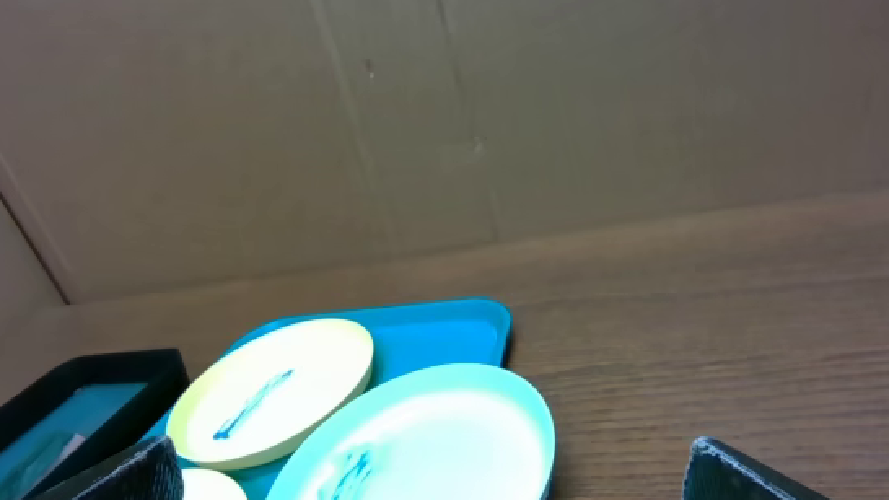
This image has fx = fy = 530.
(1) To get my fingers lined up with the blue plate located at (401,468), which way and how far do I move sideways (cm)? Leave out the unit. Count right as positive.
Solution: -2.0
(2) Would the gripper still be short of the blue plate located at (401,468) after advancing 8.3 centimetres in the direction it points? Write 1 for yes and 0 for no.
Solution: 1
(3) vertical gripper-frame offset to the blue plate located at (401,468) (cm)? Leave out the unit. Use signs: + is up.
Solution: -18.6
